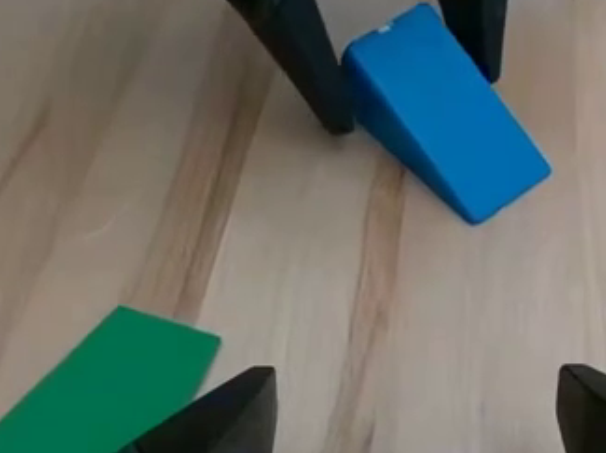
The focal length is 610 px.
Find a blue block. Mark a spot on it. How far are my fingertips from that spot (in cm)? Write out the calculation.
Where the fingertips would meet: pixel (418, 386), depth ≈ 10.9 cm
Blue block: pixel (433, 112), depth ≈ 15.6 cm
Forward = object depth - fingertip depth = 15.6 - 10.9 = 4.7 cm
Right of the fingertips ≈ 0.8 cm
Down from the fingertips ≈ -6.2 cm
Straight-line distance = √(forward² + right² + down²) = √(4.7² + 0.8² + (-6.2)²) = 7.8 cm
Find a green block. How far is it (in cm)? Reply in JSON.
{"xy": [129, 375], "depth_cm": 13.7}
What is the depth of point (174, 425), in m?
0.080
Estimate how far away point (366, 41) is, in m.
0.155
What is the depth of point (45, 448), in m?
0.123
